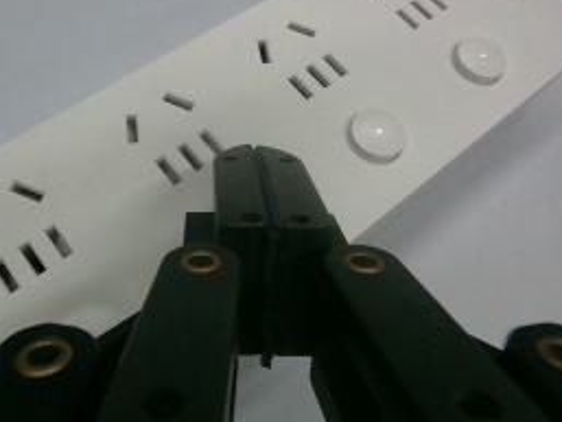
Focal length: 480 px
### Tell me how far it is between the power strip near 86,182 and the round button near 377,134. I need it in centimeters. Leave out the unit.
7.5

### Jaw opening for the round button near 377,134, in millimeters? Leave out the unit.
16

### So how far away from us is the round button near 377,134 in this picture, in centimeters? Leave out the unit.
12.5

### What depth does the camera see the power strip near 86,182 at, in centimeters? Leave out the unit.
11.2

